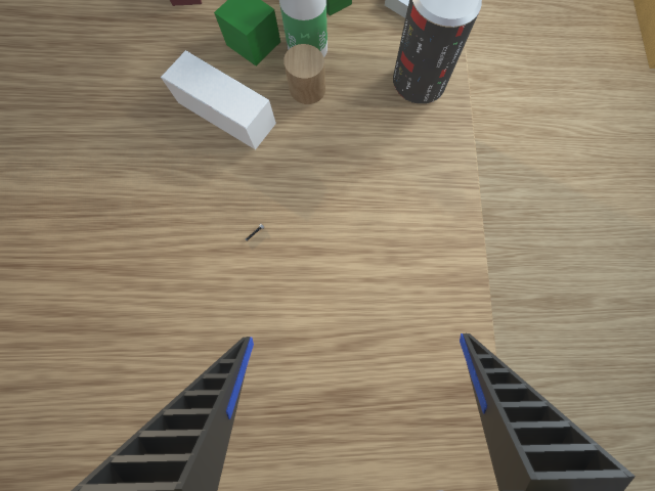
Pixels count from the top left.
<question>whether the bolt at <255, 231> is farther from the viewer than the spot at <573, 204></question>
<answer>no</answer>
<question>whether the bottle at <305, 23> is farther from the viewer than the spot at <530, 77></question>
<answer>no</answer>
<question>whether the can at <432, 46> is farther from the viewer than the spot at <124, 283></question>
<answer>no</answer>
